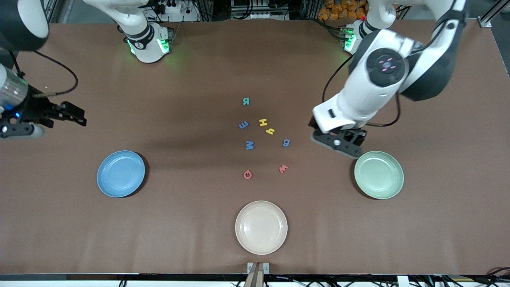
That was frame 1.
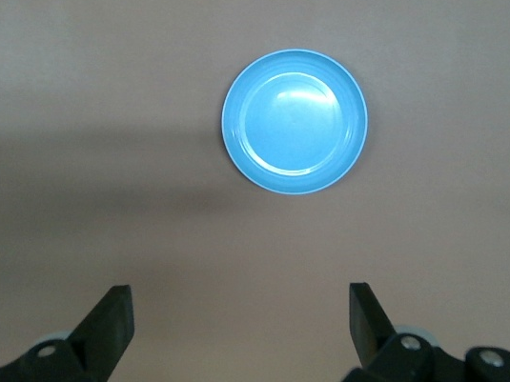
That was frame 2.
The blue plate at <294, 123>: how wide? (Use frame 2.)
19.7 cm
